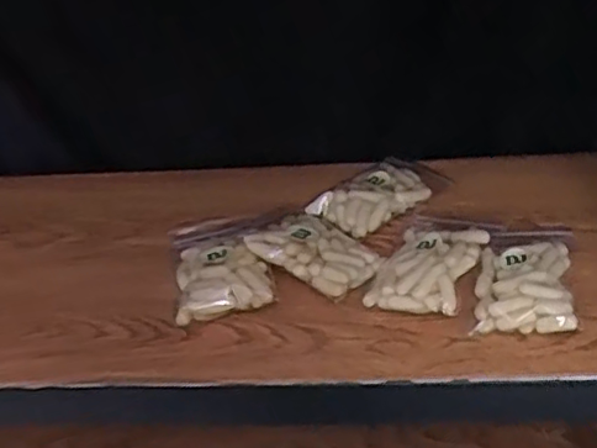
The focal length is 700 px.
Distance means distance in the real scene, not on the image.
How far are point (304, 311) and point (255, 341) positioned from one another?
0.049 metres

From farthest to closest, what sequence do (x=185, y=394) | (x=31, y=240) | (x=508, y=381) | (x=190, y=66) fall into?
1. (x=31, y=240)
2. (x=190, y=66)
3. (x=185, y=394)
4. (x=508, y=381)

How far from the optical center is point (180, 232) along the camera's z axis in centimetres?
73.1

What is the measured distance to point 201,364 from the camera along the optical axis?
0.591m

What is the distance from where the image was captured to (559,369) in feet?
1.746

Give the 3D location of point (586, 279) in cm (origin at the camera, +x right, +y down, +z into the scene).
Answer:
(25.4, 5.0, 60.1)

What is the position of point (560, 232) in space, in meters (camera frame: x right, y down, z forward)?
(0.245, 0.009, 0.638)

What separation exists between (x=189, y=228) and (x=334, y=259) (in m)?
0.178

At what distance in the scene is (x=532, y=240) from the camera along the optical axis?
62.6 centimetres

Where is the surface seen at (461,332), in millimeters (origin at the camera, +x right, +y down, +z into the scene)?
(133, 89, 568)

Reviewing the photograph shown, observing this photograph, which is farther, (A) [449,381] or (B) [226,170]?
(B) [226,170]

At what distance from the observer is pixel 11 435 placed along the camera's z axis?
1.056 meters

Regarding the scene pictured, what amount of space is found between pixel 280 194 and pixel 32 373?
0.281 metres

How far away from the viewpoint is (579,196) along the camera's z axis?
69.8cm

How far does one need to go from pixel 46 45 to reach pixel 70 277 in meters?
0.223

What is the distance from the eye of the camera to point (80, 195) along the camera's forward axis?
0.815 m

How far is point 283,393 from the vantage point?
0.573 m

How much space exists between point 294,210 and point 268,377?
195 millimetres

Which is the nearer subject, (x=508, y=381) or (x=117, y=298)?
(x=508, y=381)

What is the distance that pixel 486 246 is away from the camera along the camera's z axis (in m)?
0.625

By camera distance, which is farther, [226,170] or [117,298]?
[226,170]

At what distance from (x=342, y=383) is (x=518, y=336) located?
0.146 metres

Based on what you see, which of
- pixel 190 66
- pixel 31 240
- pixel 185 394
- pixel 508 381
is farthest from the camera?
pixel 31 240
